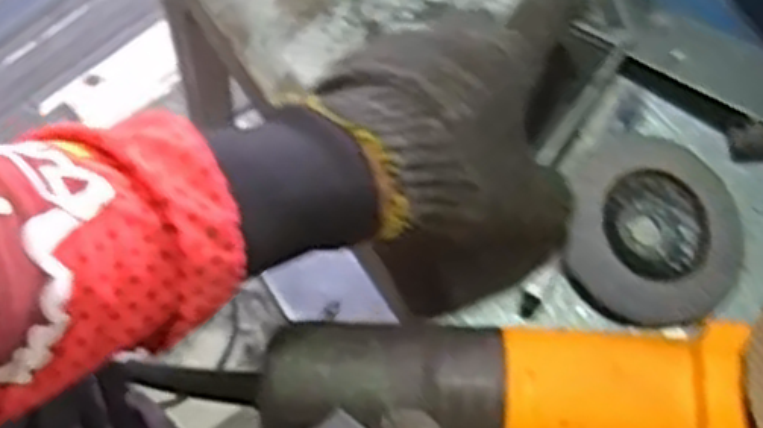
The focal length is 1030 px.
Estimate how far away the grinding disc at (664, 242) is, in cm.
50.7
